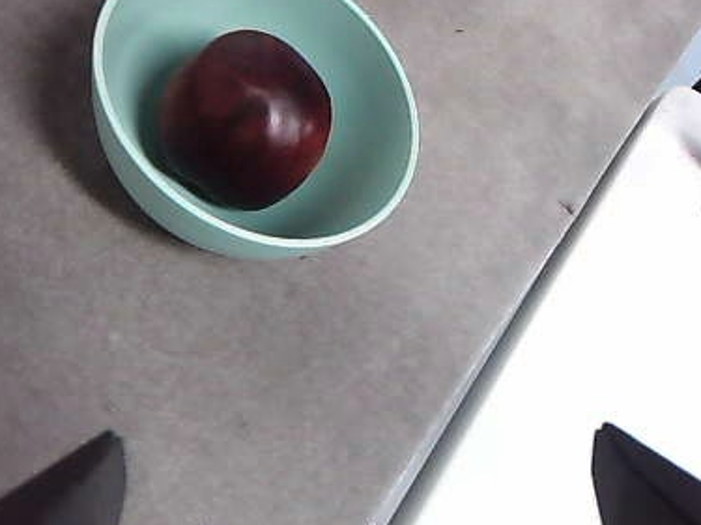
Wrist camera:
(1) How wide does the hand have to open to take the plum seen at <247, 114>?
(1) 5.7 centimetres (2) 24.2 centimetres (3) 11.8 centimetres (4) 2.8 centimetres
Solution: (1)
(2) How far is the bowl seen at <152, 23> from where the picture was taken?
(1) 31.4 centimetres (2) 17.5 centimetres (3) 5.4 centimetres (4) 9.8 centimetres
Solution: (1)
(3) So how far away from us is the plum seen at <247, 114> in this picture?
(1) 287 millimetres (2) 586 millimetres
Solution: (1)
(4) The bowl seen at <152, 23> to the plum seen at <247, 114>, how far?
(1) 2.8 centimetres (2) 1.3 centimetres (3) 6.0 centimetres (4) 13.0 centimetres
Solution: (3)
